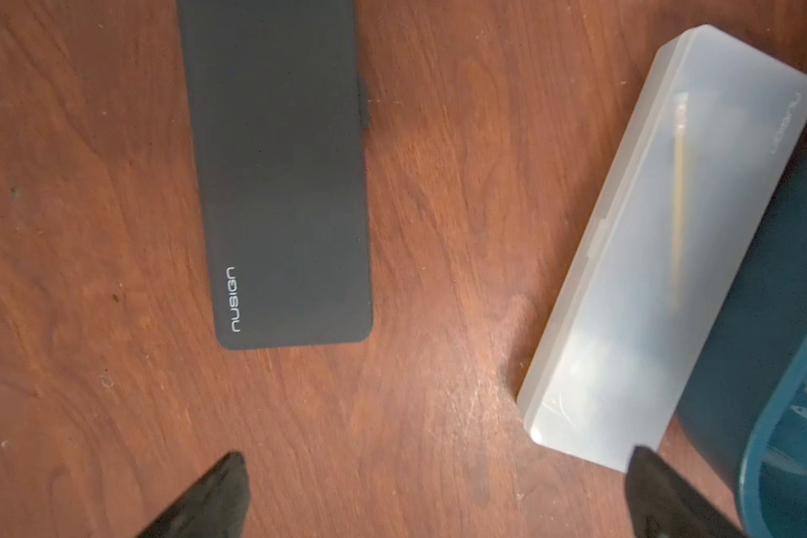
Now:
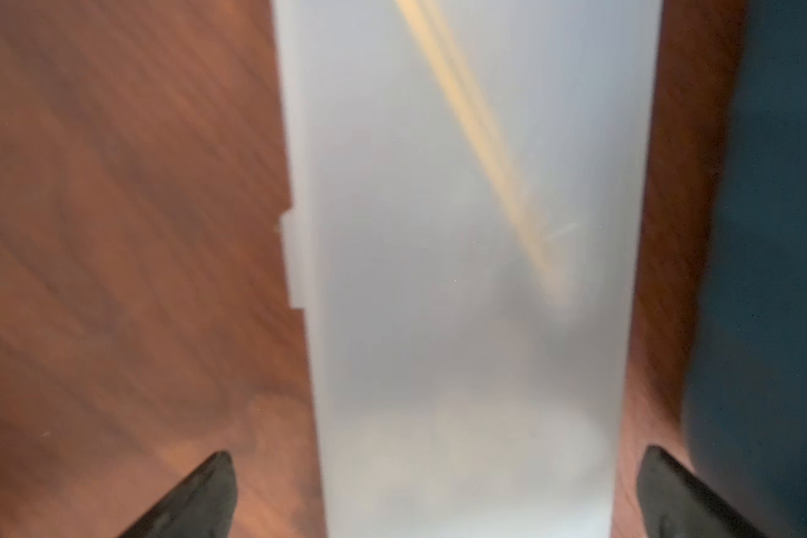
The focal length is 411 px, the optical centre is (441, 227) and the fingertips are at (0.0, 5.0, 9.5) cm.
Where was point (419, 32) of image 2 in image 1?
[677, 193]
